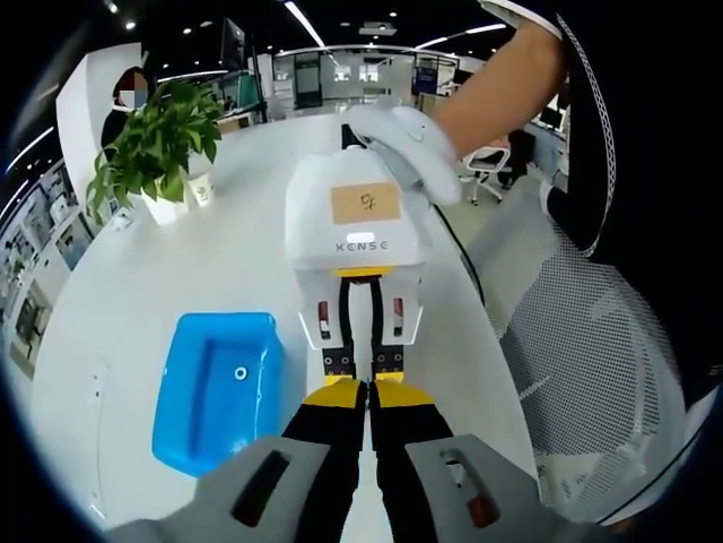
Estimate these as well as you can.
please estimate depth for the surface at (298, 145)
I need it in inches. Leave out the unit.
30.6

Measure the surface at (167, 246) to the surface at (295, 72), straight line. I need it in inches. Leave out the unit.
220.2

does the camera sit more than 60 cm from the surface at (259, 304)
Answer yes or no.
no

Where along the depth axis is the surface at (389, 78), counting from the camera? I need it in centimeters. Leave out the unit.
390.9

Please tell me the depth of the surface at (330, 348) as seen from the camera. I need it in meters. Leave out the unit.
0.163

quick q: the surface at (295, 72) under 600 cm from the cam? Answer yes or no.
yes

